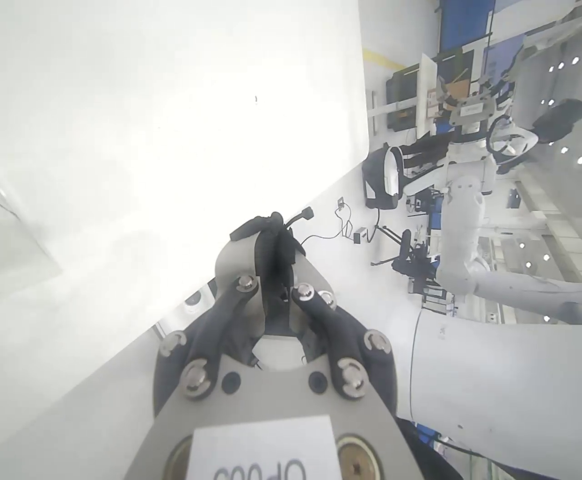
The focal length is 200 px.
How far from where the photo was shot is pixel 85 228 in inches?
7.44

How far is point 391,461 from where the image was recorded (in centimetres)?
5.0

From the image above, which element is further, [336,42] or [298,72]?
[336,42]

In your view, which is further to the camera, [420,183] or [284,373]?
[420,183]

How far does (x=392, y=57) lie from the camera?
2.90 m

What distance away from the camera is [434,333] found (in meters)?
0.39

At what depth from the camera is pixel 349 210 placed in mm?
2338

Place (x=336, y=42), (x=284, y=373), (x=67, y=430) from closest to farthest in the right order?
1. (x=284, y=373)
2. (x=336, y=42)
3. (x=67, y=430)

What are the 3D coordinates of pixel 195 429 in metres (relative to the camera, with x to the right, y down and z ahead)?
(-0.022, 0.049, 0.052)

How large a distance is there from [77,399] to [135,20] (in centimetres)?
107.8

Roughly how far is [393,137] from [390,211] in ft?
3.95

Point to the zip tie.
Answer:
(298, 217)

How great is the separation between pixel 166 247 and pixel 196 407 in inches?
8.77

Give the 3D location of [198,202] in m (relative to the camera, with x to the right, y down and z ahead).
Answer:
(-0.108, -0.048, 0.269)

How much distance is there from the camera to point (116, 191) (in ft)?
0.67

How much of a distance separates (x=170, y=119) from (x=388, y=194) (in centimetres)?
253.3

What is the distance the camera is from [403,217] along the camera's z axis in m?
4.25

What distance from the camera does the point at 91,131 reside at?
0.19 meters
